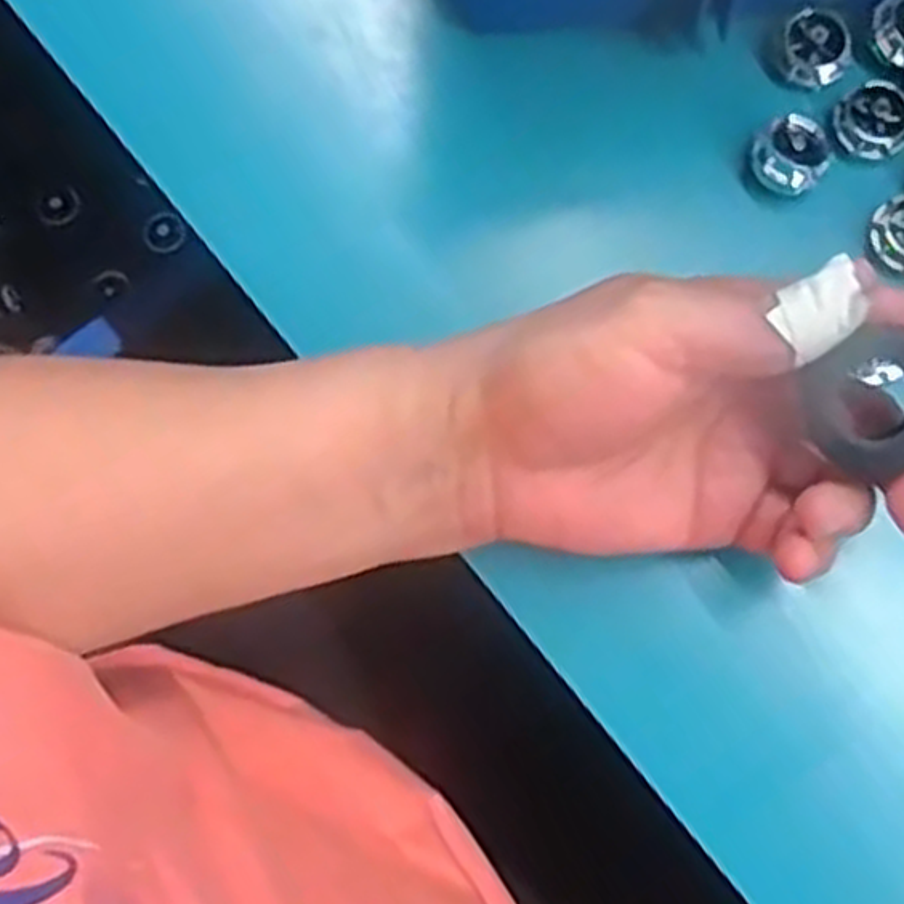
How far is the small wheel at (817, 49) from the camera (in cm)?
38.0
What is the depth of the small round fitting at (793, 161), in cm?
37.2
